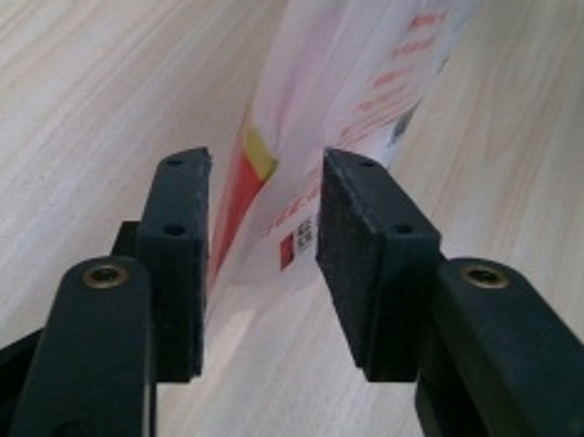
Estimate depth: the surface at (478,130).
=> about 259 millimetres
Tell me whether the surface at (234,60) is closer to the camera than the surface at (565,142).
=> yes
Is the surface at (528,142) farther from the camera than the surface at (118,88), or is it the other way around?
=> the surface at (528,142)
